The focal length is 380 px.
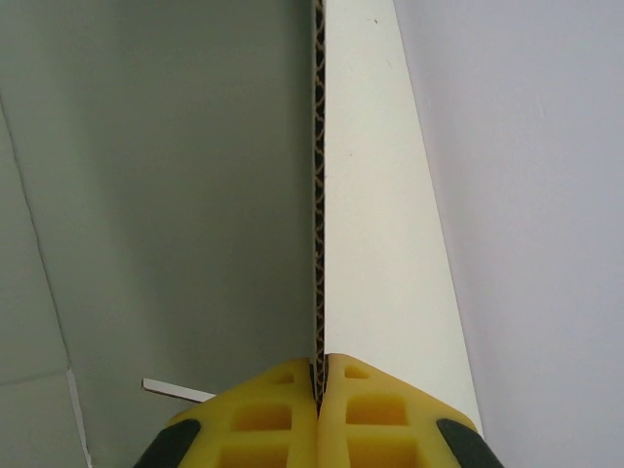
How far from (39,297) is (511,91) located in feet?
1.371

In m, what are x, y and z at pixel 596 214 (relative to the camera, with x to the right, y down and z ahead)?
(0.262, -0.018, 0.350)

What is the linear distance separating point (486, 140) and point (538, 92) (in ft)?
0.212

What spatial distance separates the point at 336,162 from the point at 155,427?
0.243 meters

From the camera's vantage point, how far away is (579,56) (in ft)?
1.101

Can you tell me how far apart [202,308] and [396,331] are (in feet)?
0.948

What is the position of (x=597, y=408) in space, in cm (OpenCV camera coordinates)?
(28.7, 17.7, 38.2)

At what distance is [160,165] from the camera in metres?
0.090

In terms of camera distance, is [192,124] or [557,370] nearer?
[192,124]

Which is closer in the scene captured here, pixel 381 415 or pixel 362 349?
pixel 381 415

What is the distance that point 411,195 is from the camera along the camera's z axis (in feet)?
1.329

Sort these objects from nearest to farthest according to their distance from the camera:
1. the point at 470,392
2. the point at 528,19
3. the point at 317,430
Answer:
the point at 317,430 < the point at 528,19 < the point at 470,392

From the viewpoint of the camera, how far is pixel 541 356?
409 millimetres

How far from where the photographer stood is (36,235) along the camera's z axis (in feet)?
0.371

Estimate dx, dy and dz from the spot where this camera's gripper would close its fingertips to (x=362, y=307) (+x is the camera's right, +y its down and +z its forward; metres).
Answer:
(0.039, 0.027, 0.227)

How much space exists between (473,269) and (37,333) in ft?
1.386

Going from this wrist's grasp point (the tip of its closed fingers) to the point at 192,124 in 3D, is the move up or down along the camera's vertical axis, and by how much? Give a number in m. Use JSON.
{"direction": "up", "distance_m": 0.060}

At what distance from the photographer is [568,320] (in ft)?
1.258

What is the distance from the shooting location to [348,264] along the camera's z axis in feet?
1.027

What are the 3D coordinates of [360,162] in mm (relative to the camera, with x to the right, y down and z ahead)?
(41, -64, 340)

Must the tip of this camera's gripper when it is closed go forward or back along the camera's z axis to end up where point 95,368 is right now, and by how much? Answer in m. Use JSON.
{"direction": "forward", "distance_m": 0.022}

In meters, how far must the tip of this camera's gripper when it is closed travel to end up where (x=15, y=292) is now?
0.091

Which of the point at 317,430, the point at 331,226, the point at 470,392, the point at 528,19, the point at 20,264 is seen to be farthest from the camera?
the point at 470,392

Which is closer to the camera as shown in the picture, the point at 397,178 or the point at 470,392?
the point at 397,178

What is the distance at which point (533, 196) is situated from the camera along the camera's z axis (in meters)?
0.383

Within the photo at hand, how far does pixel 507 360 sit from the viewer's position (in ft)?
1.426
